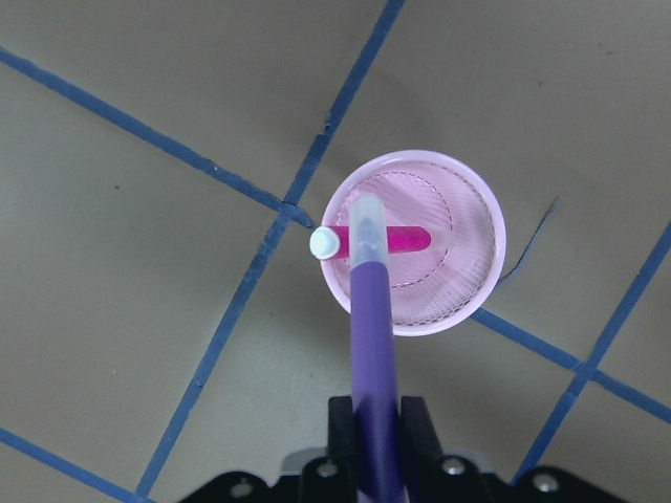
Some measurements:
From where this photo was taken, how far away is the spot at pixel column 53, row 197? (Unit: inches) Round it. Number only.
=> 13
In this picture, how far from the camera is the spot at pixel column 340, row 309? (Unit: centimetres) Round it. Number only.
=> 33
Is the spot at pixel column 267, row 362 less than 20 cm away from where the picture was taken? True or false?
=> false
